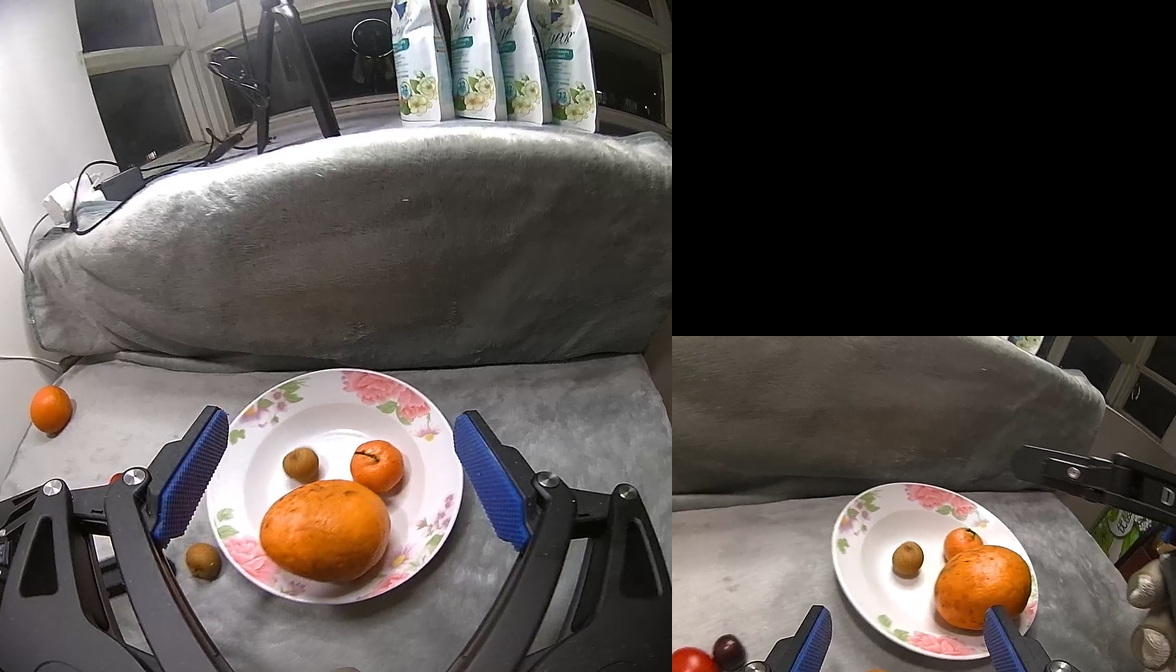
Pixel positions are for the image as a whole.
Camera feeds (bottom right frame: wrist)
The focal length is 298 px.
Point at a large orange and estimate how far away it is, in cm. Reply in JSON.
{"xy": [982, 585], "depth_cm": 18.0}
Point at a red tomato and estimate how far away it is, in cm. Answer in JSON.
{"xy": [692, 664], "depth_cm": 12.3}
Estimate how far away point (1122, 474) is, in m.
0.091
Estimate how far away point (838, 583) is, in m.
0.224
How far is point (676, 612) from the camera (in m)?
0.159
